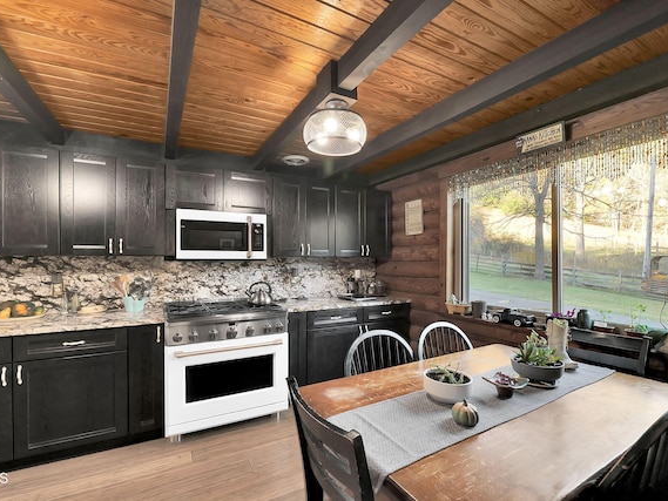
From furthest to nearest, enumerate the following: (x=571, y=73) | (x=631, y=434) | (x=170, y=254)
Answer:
1. (x=170, y=254)
2. (x=571, y=73)
3. (x=631, y=434)

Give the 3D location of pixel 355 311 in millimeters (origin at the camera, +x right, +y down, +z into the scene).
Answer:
(208, 623, 3314)

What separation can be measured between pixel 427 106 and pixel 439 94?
0.16 metres

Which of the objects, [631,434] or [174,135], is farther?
[174,135]

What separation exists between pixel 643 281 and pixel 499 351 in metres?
0.96

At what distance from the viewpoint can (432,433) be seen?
111 cm

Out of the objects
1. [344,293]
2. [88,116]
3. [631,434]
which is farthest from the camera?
[344,293]

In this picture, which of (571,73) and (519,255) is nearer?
(571,73)

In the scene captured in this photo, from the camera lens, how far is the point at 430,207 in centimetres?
342

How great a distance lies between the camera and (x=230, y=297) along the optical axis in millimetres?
3322

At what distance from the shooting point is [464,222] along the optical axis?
10.6ft

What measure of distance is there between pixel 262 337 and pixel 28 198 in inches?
79.9

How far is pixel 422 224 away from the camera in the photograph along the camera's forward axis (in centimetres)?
350

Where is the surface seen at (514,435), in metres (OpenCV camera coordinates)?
(0.60, 0.62, 1.11)

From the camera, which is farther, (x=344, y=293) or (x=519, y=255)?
(x=344, y=293)

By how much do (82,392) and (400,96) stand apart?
2.93 m

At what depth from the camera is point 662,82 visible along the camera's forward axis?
1.69 m

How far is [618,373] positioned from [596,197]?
3.87ft

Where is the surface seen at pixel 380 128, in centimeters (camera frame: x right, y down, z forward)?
(37, -97, 259)

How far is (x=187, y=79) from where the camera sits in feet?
5.18

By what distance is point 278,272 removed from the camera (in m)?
3.61

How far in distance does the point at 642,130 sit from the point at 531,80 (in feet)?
2.68

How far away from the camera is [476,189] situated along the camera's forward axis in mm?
3119
